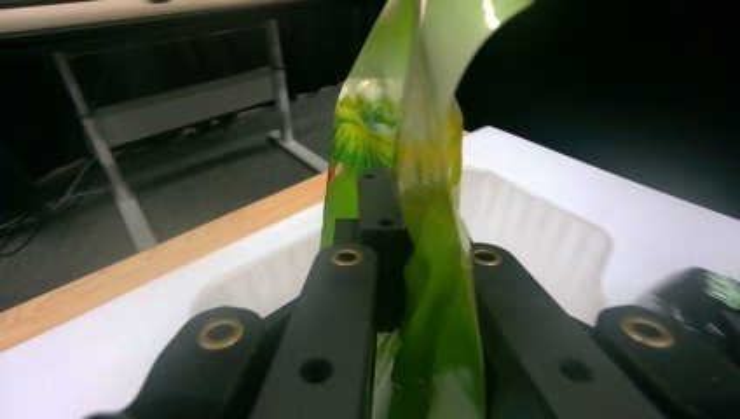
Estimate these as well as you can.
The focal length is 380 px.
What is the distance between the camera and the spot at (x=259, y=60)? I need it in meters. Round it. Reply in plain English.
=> The depth of the spot at (x=259, y=60) is 2.00 m.
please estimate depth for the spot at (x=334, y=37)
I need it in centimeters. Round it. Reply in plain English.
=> From the lens, the spot at (x=334, y=37) is about 237 cm away.
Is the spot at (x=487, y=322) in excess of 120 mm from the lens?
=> no
